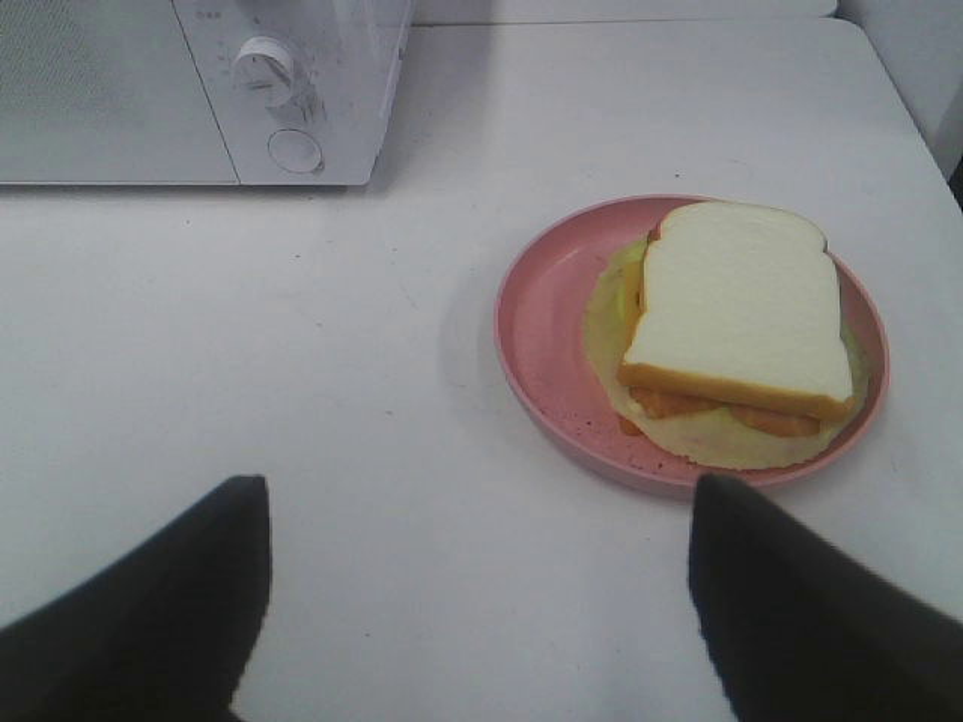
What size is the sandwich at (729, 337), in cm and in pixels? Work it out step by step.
True span: about 12.9 cm
Opposite edges: (598, 376), (838, 305)
Span in pixels = sqrt((838 - 598)^2 + (376 - 305)^2) = 250 px
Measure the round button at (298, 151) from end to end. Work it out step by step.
True span: about 3.5 cm
Opposite edges: (270, 151), (321, 151)
Span in pixels = 321 - 270 = 51 px
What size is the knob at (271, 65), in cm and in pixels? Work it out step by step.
True span: about 3.5 cm
Opposite edges: (251, 93), (286, 46)
Span in pixels = sqrt((286 - 251)^2 + (93 - 46)^2) = 59 px
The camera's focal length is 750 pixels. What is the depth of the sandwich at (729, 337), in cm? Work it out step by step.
Distance from the camera = focal length * true span / span in pixels = 750 * 12.9 / 250 = 38.7 cm
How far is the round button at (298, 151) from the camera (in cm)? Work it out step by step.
Distance from the camera = focal length * true span / span in pixels = 750 * 3.5 / 51 = 51.5 cm
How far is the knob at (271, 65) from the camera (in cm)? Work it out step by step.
Distance from the camera = focal length * true span / span in pixels = 750 * 3.5 / 59 = 44.5 cm
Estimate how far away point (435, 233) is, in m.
0.517
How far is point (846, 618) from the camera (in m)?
0.077
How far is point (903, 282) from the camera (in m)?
0.472
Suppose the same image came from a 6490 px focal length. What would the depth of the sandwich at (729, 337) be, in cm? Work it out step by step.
Distance from the camera = focal length * true span / span in pixels = 6490 * 12.9 / 250 = 334.9 cm
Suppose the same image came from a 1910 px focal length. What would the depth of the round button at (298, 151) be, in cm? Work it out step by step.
Distance from the camera = focal length * true span / span in pixels = 1910 * 3.5 / 51 = 131.1 cm
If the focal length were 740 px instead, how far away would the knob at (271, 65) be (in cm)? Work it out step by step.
Distance from the camera = focal length * true span / span in pixels = 740 * 3.5 / 59 = 43.9 cm
